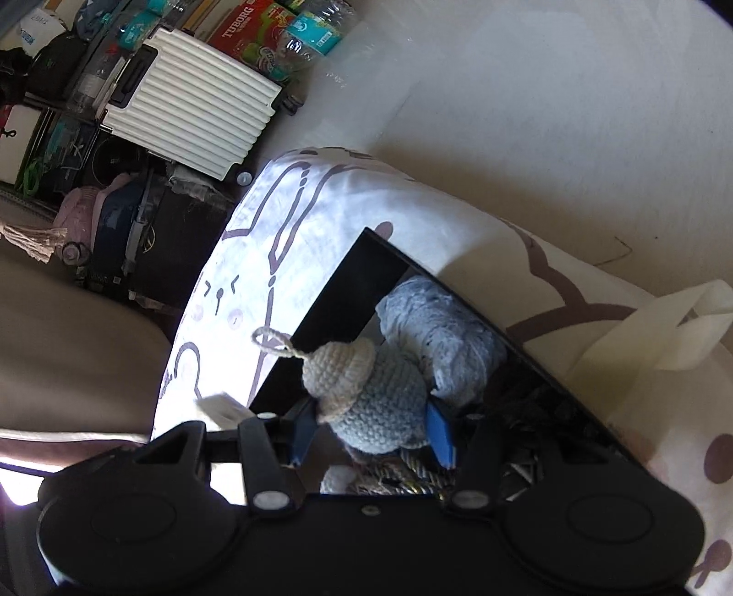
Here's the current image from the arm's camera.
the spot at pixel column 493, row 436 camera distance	8 centimeters
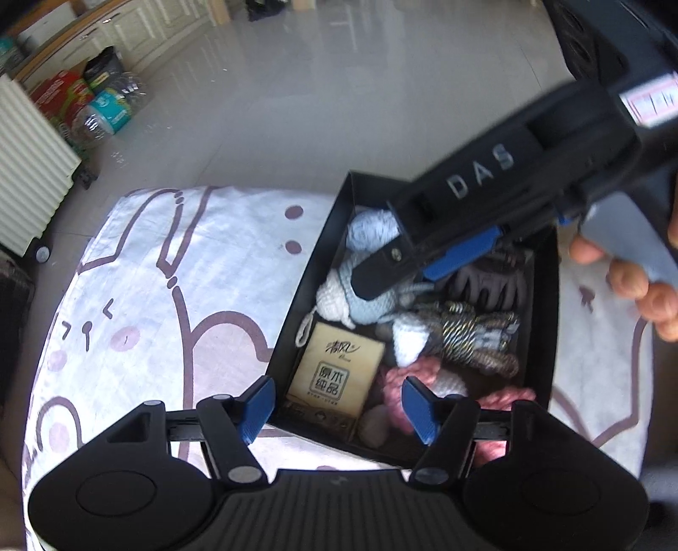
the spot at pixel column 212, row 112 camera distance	70 centimeters
